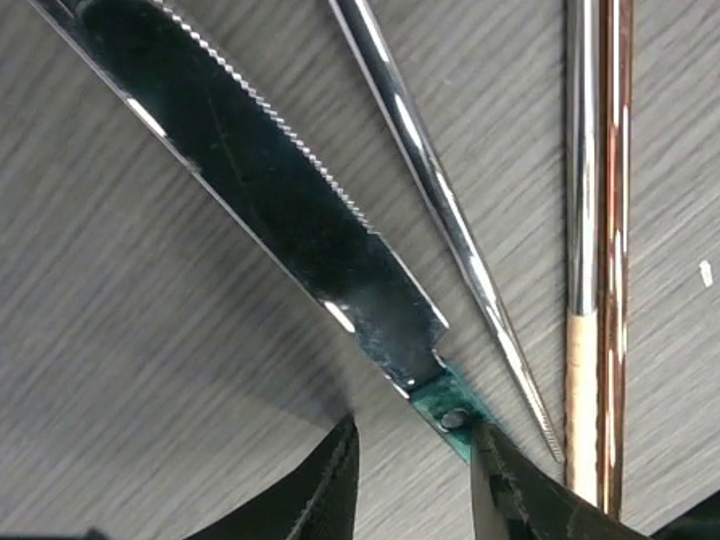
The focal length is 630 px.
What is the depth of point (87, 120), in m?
0.09
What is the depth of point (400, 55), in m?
0.10
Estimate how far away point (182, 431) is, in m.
0.14
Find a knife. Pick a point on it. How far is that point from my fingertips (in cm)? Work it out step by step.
Where the fingertips would meet: at (418, 423), depth ≈ 14.9 cm
Knife: at (139, 42), depth ≈ 8.8 cm
Ahead = object depth - fingertip depth = 8.8 - 14.9 = -6.1 cm
Right of the fingertips ≈ -3.8 cm
Down from the fingertips ≈ -6.1 cm
Straight-line distance = √(ahead² + right² + down²) = √((-6.1)² + (-3.8)² + (-6.1)²) = 9.4 cm
